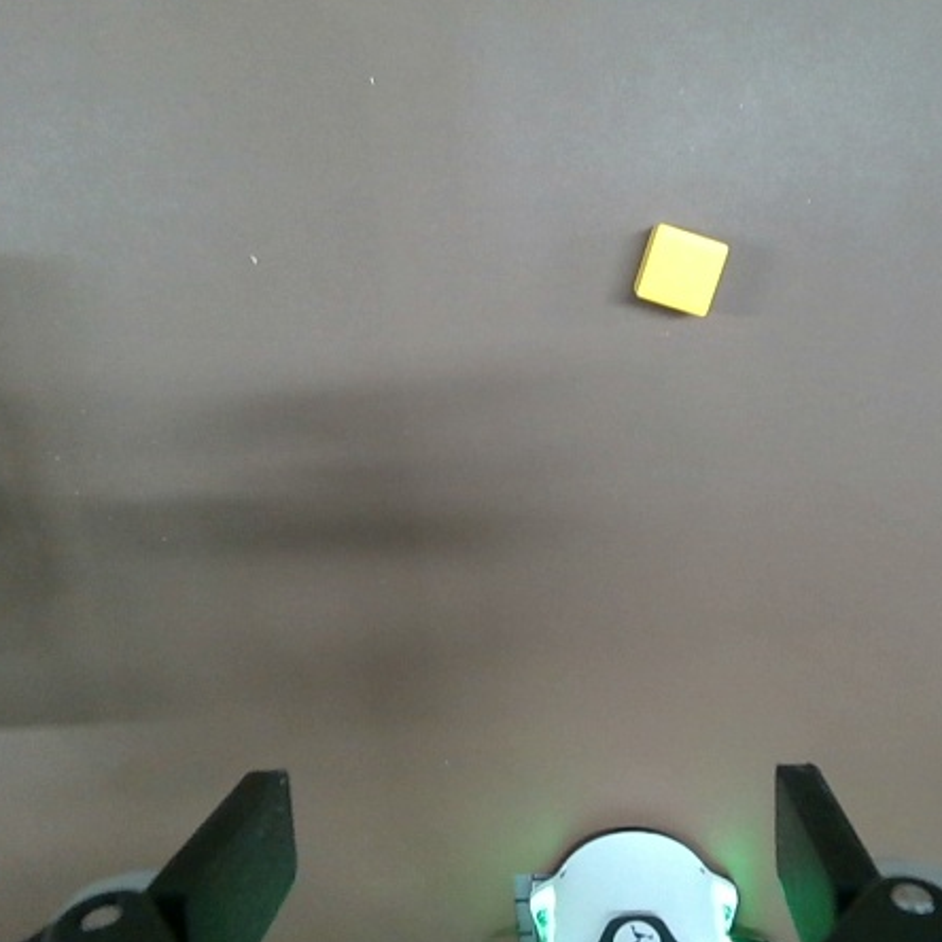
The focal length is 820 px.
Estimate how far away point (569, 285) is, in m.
0.601
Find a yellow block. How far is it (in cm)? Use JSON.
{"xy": [684, 264], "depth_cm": 56.3}
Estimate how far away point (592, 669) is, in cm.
69.4
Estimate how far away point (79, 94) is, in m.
0.565
